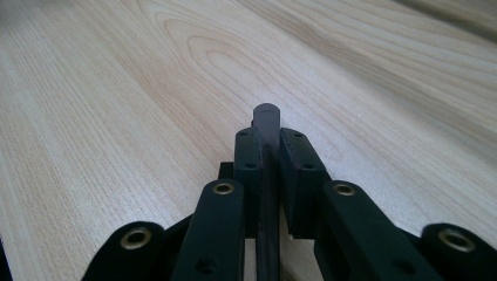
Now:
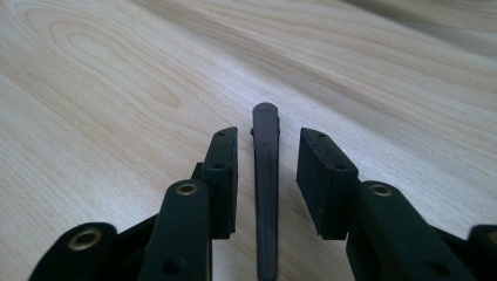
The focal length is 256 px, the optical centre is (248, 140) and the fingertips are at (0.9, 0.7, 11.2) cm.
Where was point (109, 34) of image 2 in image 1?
[253, 58]
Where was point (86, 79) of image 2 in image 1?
[223, 102]
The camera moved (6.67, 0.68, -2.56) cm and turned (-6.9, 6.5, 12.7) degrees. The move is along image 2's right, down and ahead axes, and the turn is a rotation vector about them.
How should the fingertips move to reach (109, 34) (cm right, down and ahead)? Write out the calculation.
Match in image 1: (253, 58)
Lens distortion: small
Corrected for the turn = (253, 58) rotated by (6.9, -6.5, -12.7) degrees = (201, 26)
Parallax in x = 201 − 109 = 92 px
Pixels from centre = 201 − 248 = -47 px
Depth = (focal length × move right − pixels from centre × move ahead) ÷ parallax = (256 × 6.67 − (-47) × (-2.56)) ÷ 92 = (1707.52 − 120.32) ÷ 92 = 1587.2 ÷ 92 = 17.3 cm
Right of the camera = (x − centre x) × depth ÷ focal length = (109 − 248) × 17.3 ÷ 256 = -9.4 cm
Down from the camera = (y − centre y) × depth ÷ focal length = (34 − 140) × 17.3 ÷ 256 = -7.2 cm
Offset = (right, down, depth) − fingertips = (-9.4, -7.2, 17.3) − (0.9, 0.7, 11.2) = (-10.3, -7.9, 6.1) cm
Between the fingers? no
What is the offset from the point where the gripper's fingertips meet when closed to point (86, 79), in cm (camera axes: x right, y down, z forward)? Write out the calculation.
Match in image 1: (223, 102)
Lens distortion: small
Corrected for the turn = (223, 102) rotated by (6.9, -6.5, -12.7) degrees = (181, 79)
Parallax in x = 181 − 86 = 95 px
Pixels from centre = 181 − 248 = -67 px
Depth = (focal length × move right − pixels from centre × move ahead) ÷ parallax = (256 × 6.67 − (-67) × (-2.56)) ÷ 95 = (1707.52 − 171.52) ÷ 95 = 1536 ÷ 95 = 16.2 cm
Right of the camera ≈ -10.4 cm
Down from the camera ≈ -3.9 cm
Offset = (right, down, depth) − fingertips = (-10.4, -3.9, 16.2) − (0.9, 0.7, 11.2) = (-11.3, -4.6, 5.0) cm
Between the fingers? no
